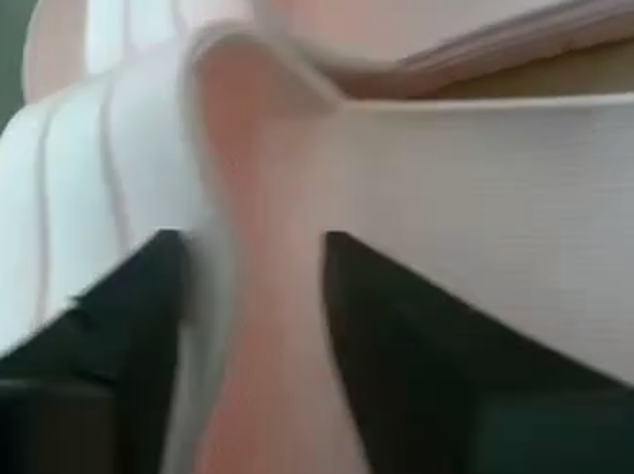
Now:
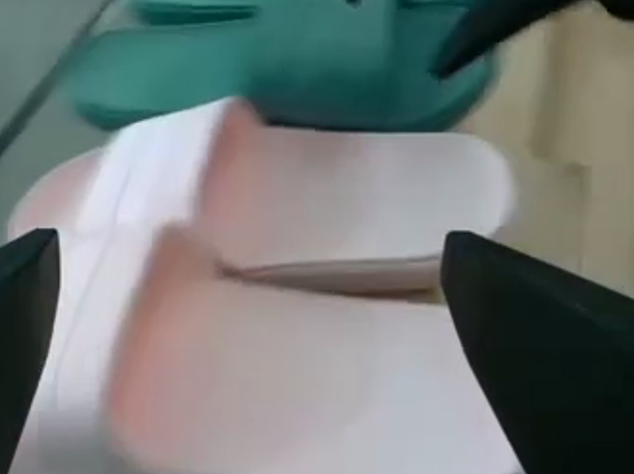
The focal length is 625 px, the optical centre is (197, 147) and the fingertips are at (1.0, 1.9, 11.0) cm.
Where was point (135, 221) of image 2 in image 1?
[165, 42]
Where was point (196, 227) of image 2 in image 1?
[258, 19]
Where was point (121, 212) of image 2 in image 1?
[137, 23]
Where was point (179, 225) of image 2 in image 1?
[234, 24]
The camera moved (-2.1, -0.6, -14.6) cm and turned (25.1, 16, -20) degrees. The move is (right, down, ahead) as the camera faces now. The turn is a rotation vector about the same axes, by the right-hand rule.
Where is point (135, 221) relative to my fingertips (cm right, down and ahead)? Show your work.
Same point in image 1: (165, 42)
Lens distortion: small
With the camera's turn undone = (165, 42) rotated by (-25.1, -16, 20) degrees = (-28, 281)
Parallax in x = -28 - 135 = -163 px
Pixels from centre = -28 - 197 = -225 px
Depth = (focal length · move right - pixels from centre · move ahead) / parallax = (625 · (-2.1) - (-225) · (-14.6)) / (-163) = (-1312.5 - 3285) / (-163) = -4597.5 / (-163) = 28.2 cm
Right of the camera = (x - centre x) · depth / focal length = (135 - 197) · 28.2 / 625 = -2.8 cm
Down from the camera = (y - centre y) · depth / focal length = (221 - 147) · 28.2 / 625 = 3.3 cm
Offset = (right, down, depth) - fingertips = (-2.8, 3.3, 28.2) - (1.0, 1.9, 11.0) = (-3.8, 1.4, 17.2) cm
Is that point where the fingertips would close? no
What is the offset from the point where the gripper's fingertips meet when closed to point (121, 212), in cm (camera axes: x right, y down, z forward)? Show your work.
Same point in image 1: (137, 23)
Lens distortion: small
With the camera's turn undone = (137, 23) rotated by (-25.1, -16, 20) degrees = (-48, 252)
Parallax in x = -48 - 121 = -169 px
Pixels from centre = -48 - 197 = -245 px
Depth = (focal length · move right - pixels from centre · move ahead) / parallax = (625 · (-2.1) - (-245) · (-14.6)) / (-169) = (-1312.5 - 3577) / (-169) = -4889.5 / (-169) = 28.9 cm
Right of the camera = (x - centre x) · depth / focal length = (121 - 197) · 28.9 / 625 = -3.5 cm
Down from the camera = (y - centre y) · depth / focal length = (212 - 147) · 28.9 / 625 = 3.0 cm
Offset = (right, down, depth) - fingertips = (-3.5, 3.0, 28.9) - (1.0, 1.9, 11.0) = (-4.5, 1.1, 17.9) cm
Is that point where the fingertips would close? no
